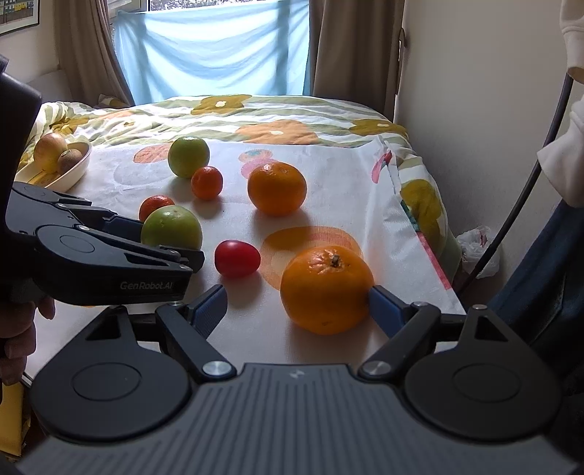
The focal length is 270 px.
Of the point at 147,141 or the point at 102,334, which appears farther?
the point at 147,141

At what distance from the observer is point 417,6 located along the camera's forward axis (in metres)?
0.88

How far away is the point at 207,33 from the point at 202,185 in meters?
1.55

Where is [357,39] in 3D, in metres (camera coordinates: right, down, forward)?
(0.328, -0.982, 1.175)

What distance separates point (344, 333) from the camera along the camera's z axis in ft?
0.56

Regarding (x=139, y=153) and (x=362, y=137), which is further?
(x=362, y=137)

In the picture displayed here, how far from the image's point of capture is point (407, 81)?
45.78 inches

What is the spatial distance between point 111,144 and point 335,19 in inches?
48.10

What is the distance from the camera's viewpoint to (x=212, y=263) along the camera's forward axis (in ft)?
0.71

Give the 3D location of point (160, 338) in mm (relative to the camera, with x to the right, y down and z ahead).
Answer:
(-46, 39, 78)

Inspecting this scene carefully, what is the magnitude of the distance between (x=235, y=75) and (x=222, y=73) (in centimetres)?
8.7

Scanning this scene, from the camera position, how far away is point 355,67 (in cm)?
128.8

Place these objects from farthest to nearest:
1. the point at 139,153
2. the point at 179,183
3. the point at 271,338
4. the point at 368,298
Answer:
the point at 139,153 > the point at 179,183 > the point at 271,338 > the point at 368,298

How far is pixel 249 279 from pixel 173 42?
5.728ft

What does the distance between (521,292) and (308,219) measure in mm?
223

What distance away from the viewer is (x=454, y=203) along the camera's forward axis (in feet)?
2.77

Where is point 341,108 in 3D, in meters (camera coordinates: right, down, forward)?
(0.206, -0.523, 1.139)

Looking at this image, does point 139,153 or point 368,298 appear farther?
point 139,153

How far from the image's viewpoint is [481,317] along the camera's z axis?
0.07 meters

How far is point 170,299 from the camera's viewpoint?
12.9 cm

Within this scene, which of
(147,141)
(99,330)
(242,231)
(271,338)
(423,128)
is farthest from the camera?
(423,128)

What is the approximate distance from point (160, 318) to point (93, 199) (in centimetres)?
30.9

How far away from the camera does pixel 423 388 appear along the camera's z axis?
46 mm
